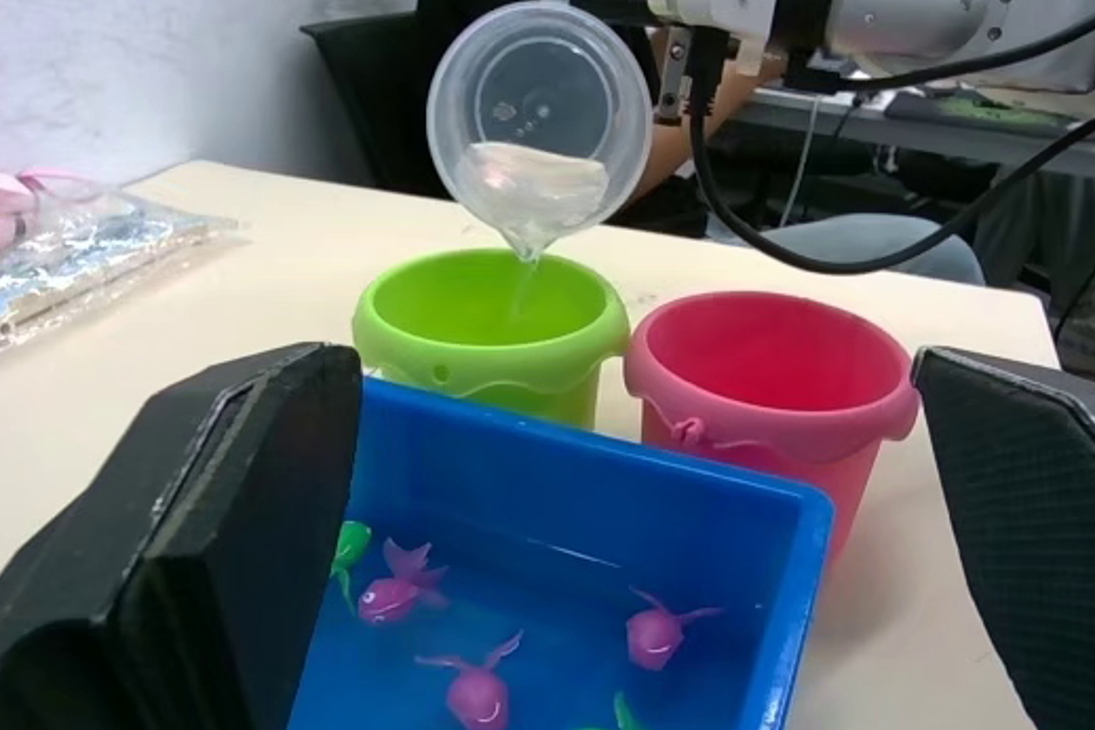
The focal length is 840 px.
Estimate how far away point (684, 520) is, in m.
0.274
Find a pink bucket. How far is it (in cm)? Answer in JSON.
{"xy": [766, 382], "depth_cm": 35.9}
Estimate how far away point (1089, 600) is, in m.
0.067
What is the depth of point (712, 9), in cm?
29.4
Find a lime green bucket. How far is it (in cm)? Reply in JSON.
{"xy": [479, 325], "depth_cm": 37.9}
